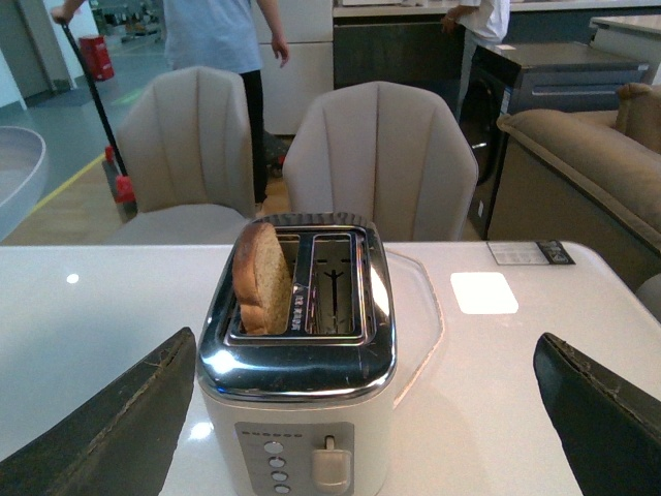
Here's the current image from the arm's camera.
In this photo, does pixel column 356, row 230 lie less than 100 centimetres from the point the shot was taken from? Yes or no?
yes
How far does the camera sit from pixel column 388, row 183? Measure in cm.
114.8 centimetres
Is the distance from the camera to pixel column 619, row 425 smaller than the distance from the camera to pixel column 612, row 163? Yes or no?
yes
